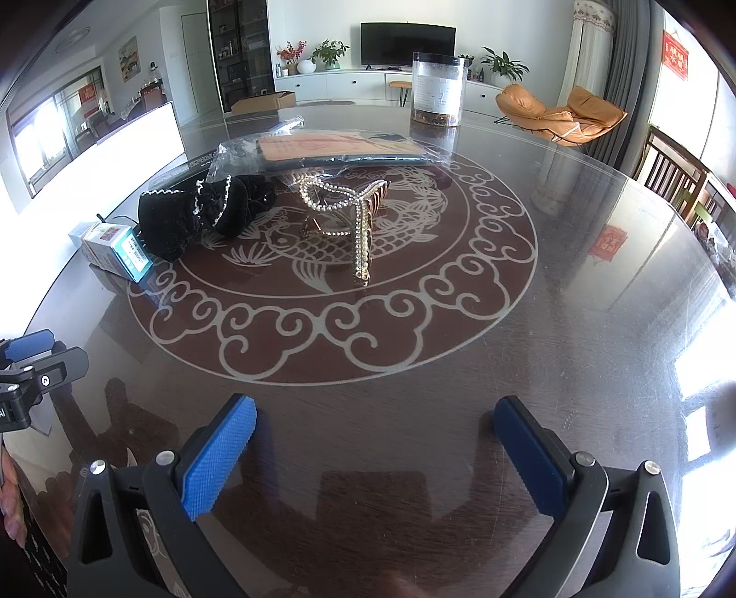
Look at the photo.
Q: Could you work out the distance between the surface at (x=272, y=107) and the surface at (x=308, y=285)?
A: 2805 millimetres
Q: How far off is the surface at (x=308, y=285) from whoever took this picture?
A: 156 millimetres
Q: What is the Euclidean distance between the surface at (x=463, y=226) and the surface at (x=372, y=461)?
A: 164 millimetres
